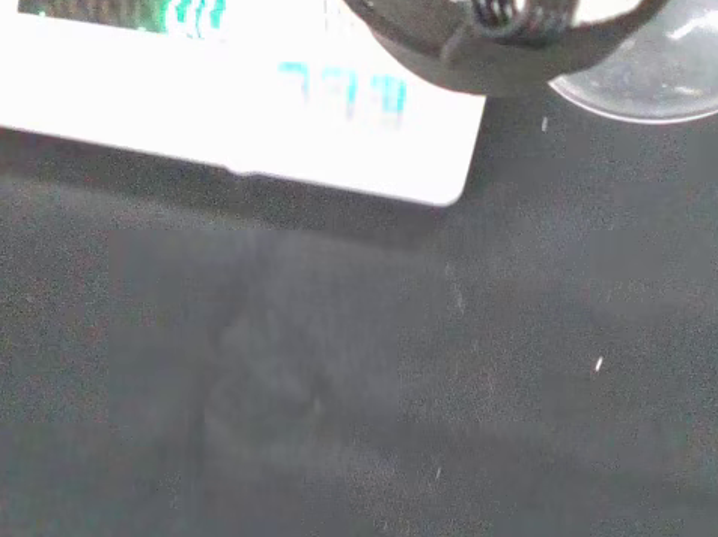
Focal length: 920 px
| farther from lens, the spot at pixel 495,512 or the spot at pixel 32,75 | spot at pixel 32,75 |
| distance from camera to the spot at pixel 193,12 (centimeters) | 31.0 |
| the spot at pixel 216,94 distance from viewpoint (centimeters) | 31.0 |
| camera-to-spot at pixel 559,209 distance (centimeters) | 31.2 |
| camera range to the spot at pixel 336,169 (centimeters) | 30.6 |
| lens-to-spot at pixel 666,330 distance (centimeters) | 29.1 |
